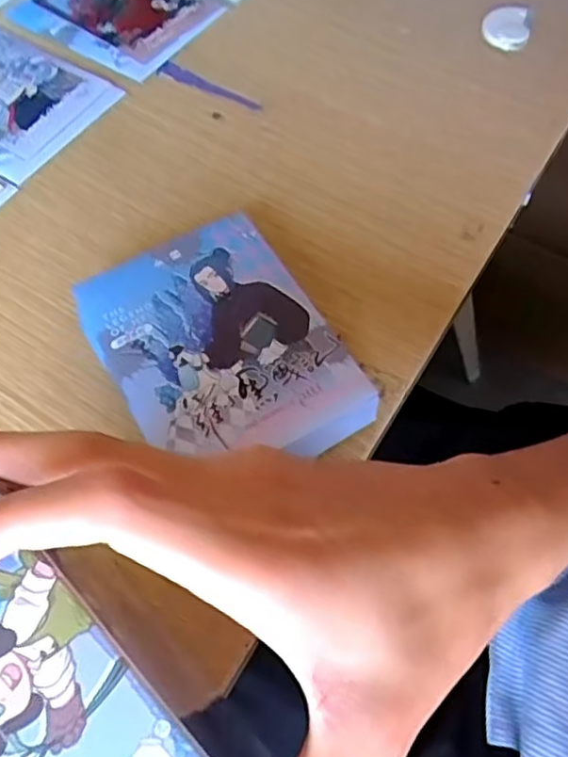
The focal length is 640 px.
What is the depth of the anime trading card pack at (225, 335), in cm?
34.4
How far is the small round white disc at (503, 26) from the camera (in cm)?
49.0
